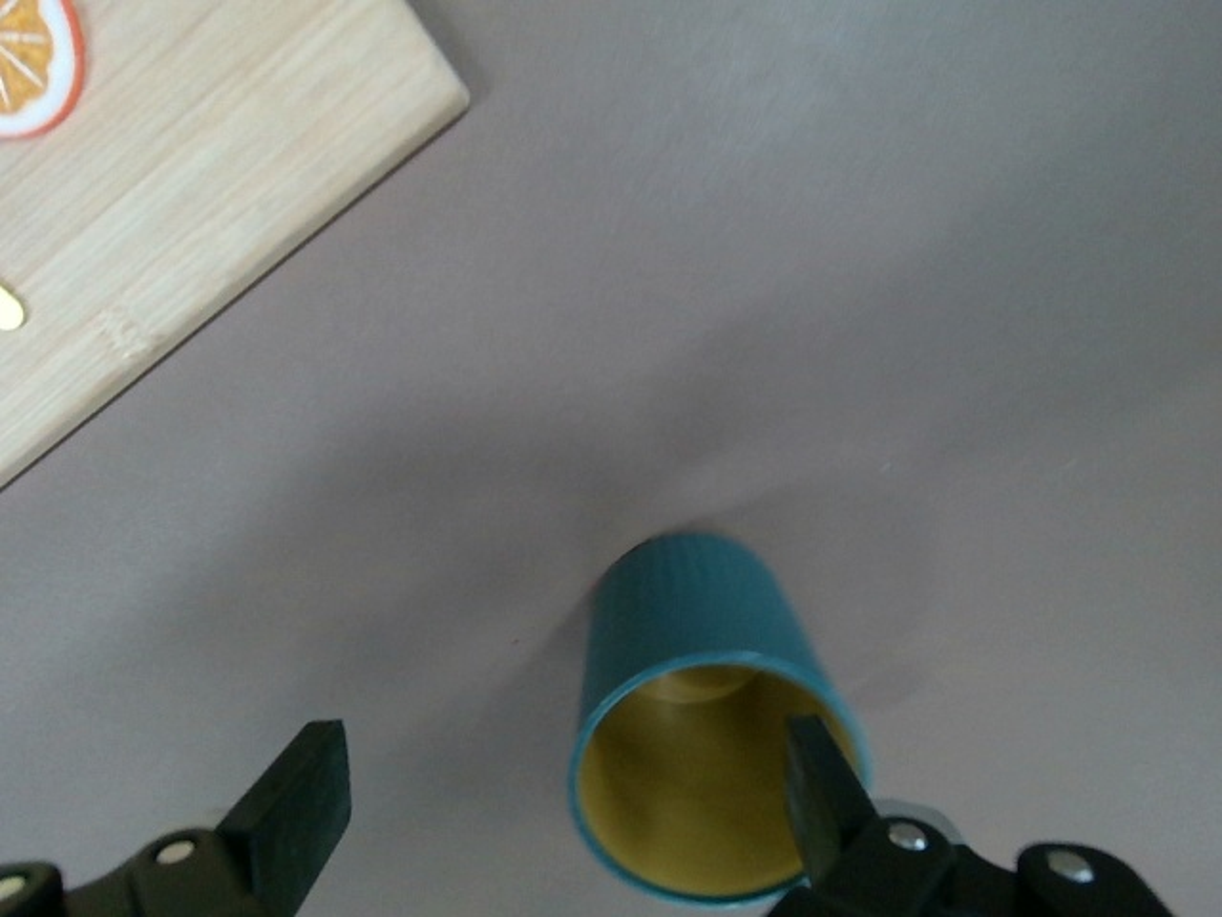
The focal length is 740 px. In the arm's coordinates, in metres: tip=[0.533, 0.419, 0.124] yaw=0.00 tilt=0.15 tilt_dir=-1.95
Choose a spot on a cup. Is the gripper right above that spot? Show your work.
Cup: at (673, 702)
Where the gripper would land: (600, 541)
Offset right in the image ≈ 0.028 m
Offset up in the image ≈ -0.062 m
Image right, in the arm's axes = (cos(yaw), sin(yaw)) = (cos(0.00), sin(0.00)) = (1.000, 0.000)
Image up, in the arm's axes = (-sin(yaw), cos(yaw)) = (0.000, 1.000)
Move = offset right × image right + offset up × image up = 0.028 × (1.000, 0.000) + (-0.062) × (0.000, 1.000) = (0.028, -0.062) m
Goal = tip + move = (0.533, 0.419) + (0.028, -0.062) = (0.561, 0.357) m
Length of the move = √(0.028² + (-0.062)²) = 0.068 m
Lined up (within 0.02 m)? 0.068 ≥ 0.02, so no
